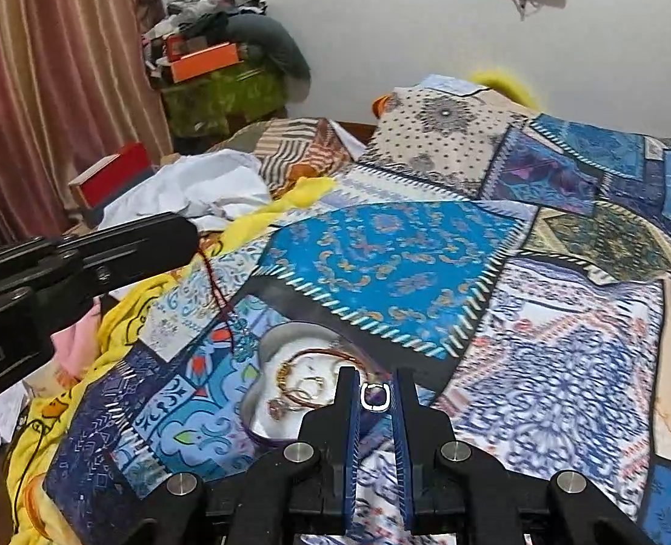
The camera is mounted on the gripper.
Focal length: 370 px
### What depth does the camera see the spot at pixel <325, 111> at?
1718 mm, roughly.

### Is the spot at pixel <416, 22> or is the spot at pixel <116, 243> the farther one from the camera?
Probably the spot at pixel <416, 22>.

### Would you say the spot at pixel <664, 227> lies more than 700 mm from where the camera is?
no

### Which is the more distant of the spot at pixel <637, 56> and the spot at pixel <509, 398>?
The spot at pixel <637, 56>, by depth.

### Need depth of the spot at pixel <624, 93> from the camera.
The camera is 941 mm from the spot at pixel <624, 93>.

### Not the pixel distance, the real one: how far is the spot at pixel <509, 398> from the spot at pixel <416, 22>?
I get 1488 mm.

